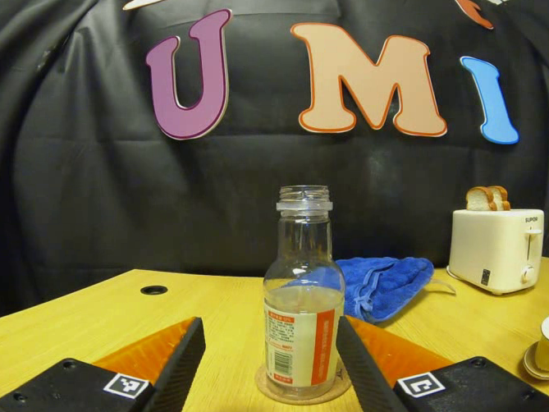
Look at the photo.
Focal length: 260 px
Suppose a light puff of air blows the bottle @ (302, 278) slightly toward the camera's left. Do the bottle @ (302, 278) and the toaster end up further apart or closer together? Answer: further apart
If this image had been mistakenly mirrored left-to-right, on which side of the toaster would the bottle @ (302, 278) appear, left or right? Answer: right
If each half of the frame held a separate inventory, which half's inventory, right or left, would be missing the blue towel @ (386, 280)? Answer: left
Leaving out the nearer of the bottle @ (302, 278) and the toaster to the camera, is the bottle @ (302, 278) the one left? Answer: no
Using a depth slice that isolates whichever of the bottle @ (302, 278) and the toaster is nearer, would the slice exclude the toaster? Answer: yes
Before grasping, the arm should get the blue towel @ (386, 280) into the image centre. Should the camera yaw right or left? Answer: right
